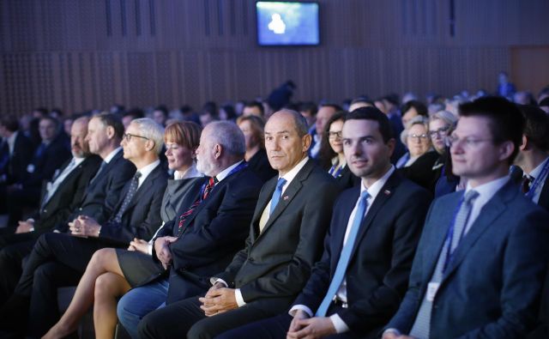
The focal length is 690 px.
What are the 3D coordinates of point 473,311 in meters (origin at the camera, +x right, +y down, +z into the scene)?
(0.68, 0.49, 2.35)

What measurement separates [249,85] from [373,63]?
3397 millimetres

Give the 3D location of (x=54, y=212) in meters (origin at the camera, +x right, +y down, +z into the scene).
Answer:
(-1.86, 0.36, 5.82)

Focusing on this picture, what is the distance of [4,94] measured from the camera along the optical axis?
1394cm

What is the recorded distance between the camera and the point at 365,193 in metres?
2.94

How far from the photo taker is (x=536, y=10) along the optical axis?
18969mm

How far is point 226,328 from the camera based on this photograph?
3244mm

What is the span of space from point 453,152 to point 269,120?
1461mm

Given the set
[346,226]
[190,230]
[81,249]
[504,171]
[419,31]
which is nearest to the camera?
[504,171]

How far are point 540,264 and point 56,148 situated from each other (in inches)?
277

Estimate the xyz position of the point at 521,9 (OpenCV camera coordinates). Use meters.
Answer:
(6.74, -4.37, 18.77)

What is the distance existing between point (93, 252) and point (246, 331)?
2184 millimetres

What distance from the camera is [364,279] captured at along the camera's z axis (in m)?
2.85

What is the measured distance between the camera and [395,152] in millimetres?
5707

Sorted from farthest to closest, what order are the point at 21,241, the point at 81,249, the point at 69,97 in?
the point at 69,97
the point at 21,241
the point at 81,249

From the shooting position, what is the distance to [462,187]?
3473mm

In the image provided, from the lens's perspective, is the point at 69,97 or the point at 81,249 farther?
the point at 69,97

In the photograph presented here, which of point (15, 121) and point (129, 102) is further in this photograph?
point (129, 102)

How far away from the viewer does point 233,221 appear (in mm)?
3930

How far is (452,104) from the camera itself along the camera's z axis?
775 centimetres

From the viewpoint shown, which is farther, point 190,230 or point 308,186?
point 190,230

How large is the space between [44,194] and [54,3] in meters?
8.53

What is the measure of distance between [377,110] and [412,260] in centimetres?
69
